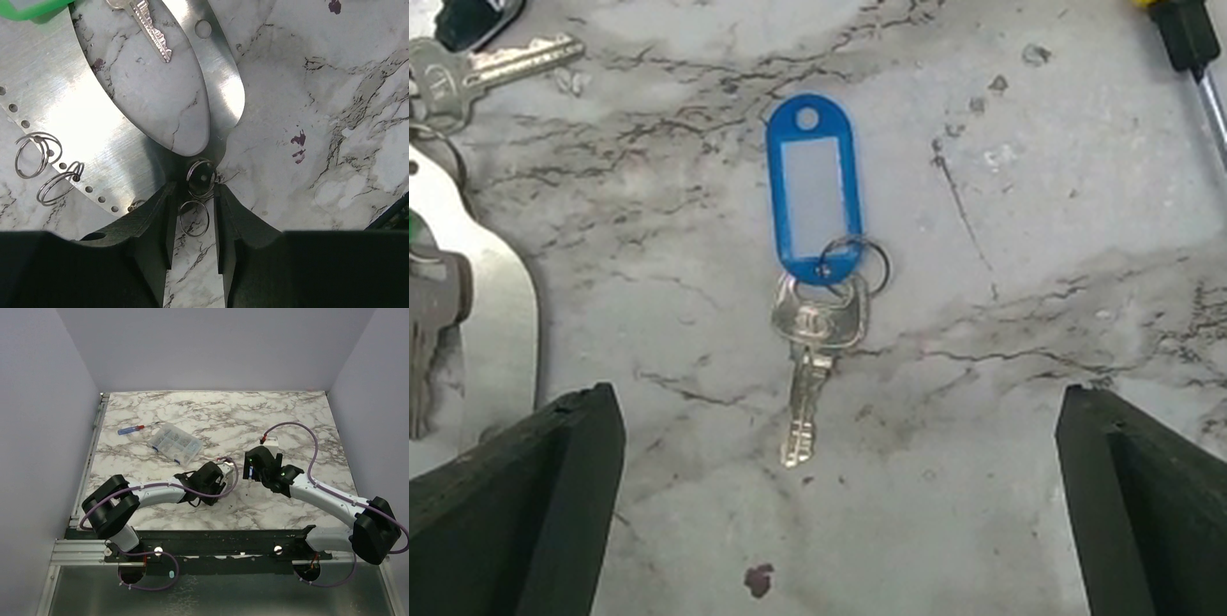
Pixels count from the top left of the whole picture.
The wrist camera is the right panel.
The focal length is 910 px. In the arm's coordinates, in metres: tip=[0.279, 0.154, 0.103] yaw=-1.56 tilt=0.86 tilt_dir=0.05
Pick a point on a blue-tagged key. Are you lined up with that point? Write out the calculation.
Blue-tagged key: at (819, 232)
Spot straight below the gripper: (867, 368)
Offset right in the image ~ -0.012 m
Offset up in the image ~ 0.035 m
Image right, in the arm's axes = (cos(yaw), sin(yaw)) = (cos(-1.56), sin(-1.56)) = (0.011, -1.000)
Image up, in the arm's axes = (-sin(yaw), cos(yaw)) = (1.000, 0.011)
Move = offset right * image right + offset up * image up = -0.012 * (0.011, -1.000) + 0.035 * (1.000, 0.011) = (0.035, 0.012) m
Target = tip + move = (0.279, 0.154) + (0.035, 0.012) = (0.314, 0.166) m
Distance to move = sqrt(0.035**2 + 0.012**2) = 0.037 m
Lined up (within 0.02 m)? 0.037 >= 0.02, so no
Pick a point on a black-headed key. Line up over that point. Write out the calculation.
Black-headed key: at (465, 7)
Spot straight below the gripper: (867, 368)
Offset right in the image ~ -0.103 m
Offset up in the image ~ 0.096 m
Image right, in the arm's axes = (cos(yaw), sin(yaw)) = (cos(-1.56), sin(-1.56)) = (0.011, -1.000)
Image up, in the arm's axes = (-sin(yaw), cos(yaw)) = (1.000, 0.011)
Move = offset right * image right + offset up * image up = -0.103 * (0.011, -1.000) + 0.096 * (1.000, 0.011) = (0.095, 0.104) m
Target = tip + move = (0.279, 0.154) + (0.095, 0.104) = (0.374, 0.258) m
Distance to move = sqrt(0.095**2 + 0.104**2) = 0.141 m
Lined up before moving (within 0.02 m)? 0.141 >= 0.02, so no
